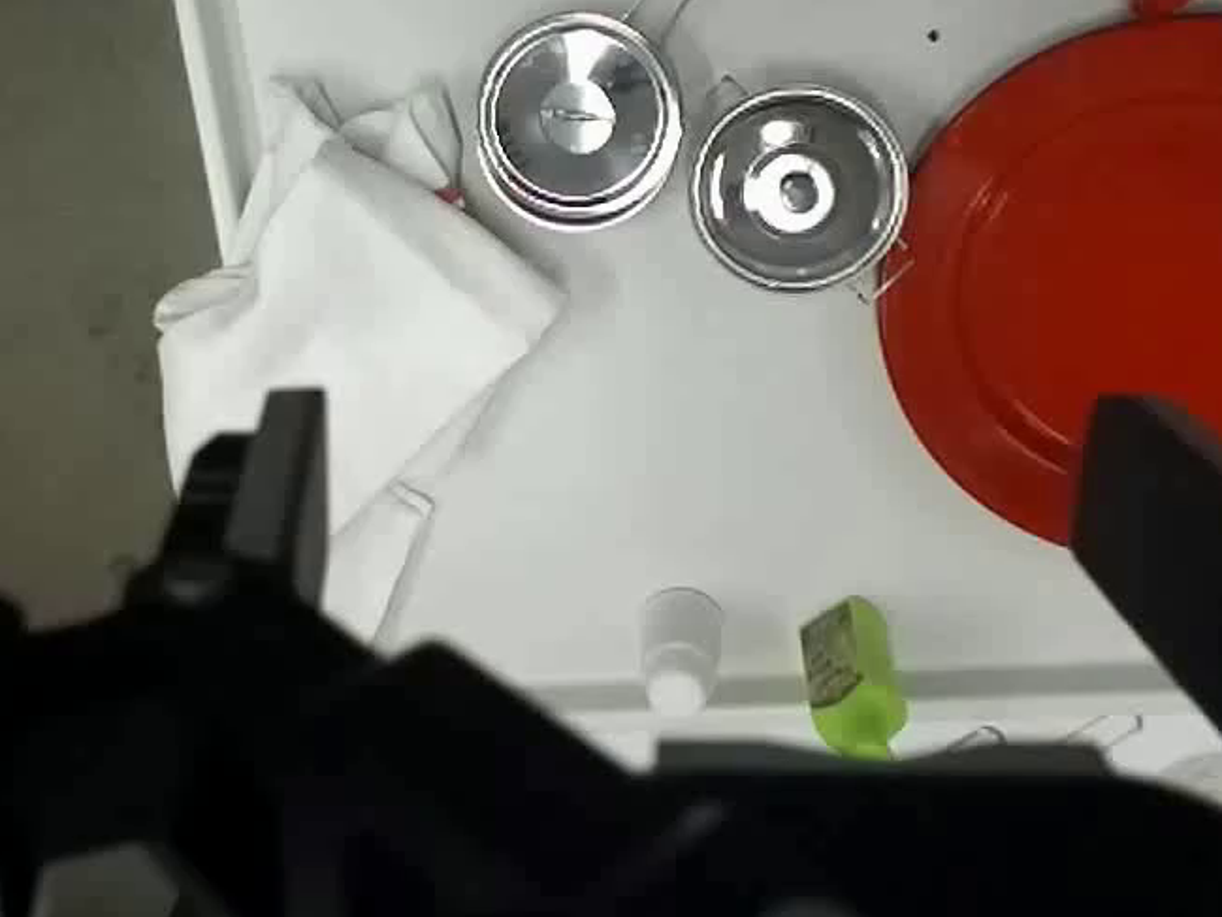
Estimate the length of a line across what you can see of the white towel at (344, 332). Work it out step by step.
Actual size ≈ 15.1 cm
Endpoints: (225, 266), (480, 408)
Size in the image = sqrt((480 - 225)^2 + (408 - 266)^2) = 292 px
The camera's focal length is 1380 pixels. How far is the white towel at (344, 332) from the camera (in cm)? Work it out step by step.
Distance from the camera = focal length * actual size / size in the image = 1380 * 15.1 / 292 = 71.4 cm
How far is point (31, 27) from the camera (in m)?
1.57
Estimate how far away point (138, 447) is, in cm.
165.9
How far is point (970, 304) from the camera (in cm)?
66.7
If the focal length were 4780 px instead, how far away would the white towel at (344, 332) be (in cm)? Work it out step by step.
Distance from the camera = focal length * actual size / size in the image = 4780 * 15.1 / 292 = 247.2 cm
